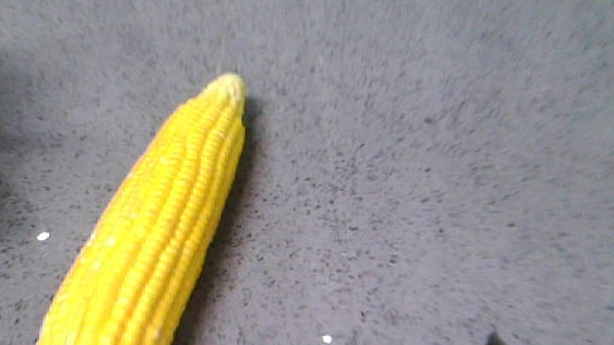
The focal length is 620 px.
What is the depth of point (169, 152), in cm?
28.8
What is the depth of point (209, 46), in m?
0.40
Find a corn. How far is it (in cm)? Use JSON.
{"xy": [111, 320], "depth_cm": 24.3}
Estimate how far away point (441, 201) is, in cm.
30.0
